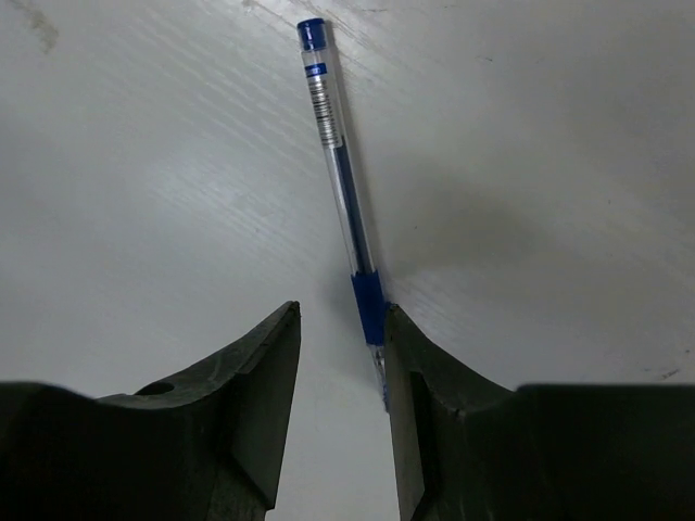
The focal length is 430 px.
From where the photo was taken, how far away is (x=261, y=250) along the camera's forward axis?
16.6 cm

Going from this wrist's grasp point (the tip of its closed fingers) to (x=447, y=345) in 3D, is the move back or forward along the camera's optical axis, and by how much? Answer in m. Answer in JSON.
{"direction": "forward", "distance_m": 0.021}

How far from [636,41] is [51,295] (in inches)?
9.70

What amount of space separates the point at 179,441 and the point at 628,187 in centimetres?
14.1

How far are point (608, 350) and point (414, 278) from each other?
7.8 centimetres

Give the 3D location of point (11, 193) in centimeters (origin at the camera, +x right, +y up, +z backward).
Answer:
(-14.4, 2.6, -17.5)

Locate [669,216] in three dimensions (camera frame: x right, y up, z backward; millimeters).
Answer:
(100, 13, -134)

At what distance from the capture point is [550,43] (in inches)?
4.73

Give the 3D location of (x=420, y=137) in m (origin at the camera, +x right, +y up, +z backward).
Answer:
(0.021, 0.039, -0.137)

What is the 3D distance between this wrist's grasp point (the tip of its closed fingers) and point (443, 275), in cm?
4.0

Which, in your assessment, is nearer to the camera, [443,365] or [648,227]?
[443,365]

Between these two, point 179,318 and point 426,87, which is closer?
point 426,87

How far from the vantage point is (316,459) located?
213mm

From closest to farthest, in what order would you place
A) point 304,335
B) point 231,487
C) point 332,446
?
point 231,487
point 304,335
point 332,446

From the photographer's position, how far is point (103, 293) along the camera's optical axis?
19.0 cm

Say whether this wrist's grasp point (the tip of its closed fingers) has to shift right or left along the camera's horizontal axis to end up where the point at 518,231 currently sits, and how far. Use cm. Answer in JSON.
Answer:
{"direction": "right", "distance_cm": 6.1}

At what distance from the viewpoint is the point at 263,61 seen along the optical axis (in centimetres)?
13.6

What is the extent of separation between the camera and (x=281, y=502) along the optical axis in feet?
0.768

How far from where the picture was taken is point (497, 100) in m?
0.129

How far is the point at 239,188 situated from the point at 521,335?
120 millimetres

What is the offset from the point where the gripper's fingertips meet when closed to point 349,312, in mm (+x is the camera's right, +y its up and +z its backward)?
(3, -3, -22)

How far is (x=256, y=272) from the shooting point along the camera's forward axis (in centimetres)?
17.1

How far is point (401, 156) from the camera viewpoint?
0.141 m

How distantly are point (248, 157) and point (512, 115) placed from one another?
89 millimetres

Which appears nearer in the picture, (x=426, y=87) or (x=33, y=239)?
(x=426, y=87)

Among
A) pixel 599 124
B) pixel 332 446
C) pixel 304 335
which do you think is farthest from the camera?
pixel 332 446

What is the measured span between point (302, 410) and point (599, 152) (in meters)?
0.161
